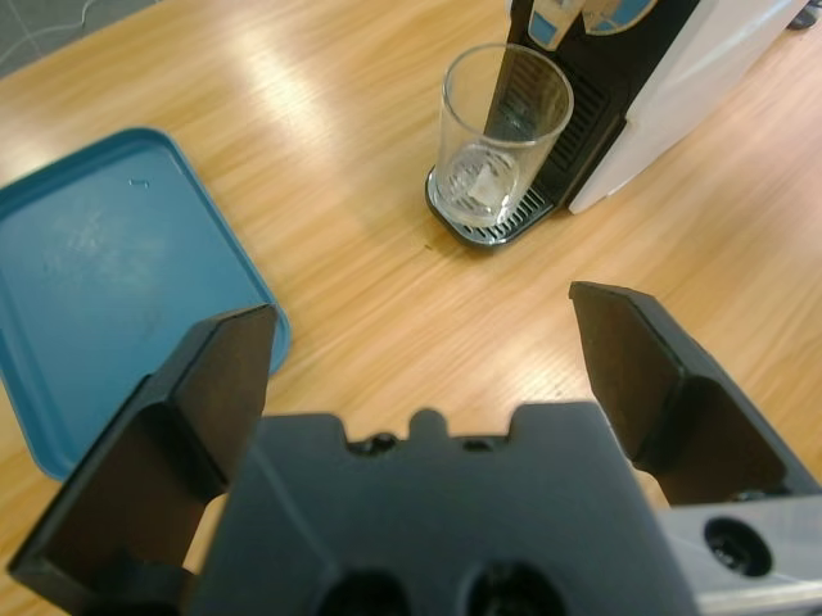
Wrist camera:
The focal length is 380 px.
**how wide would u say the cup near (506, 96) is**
About 0.063 meters.

